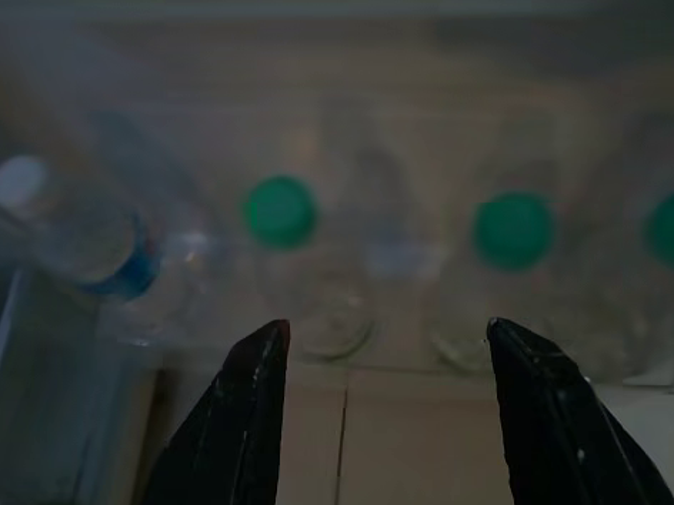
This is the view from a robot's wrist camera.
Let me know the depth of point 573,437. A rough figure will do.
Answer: approximately 3 inches
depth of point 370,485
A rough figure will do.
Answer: approximately 28 inches
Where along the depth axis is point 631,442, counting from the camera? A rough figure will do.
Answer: approximately 3 inches
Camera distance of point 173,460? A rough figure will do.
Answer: approximately 3 inches
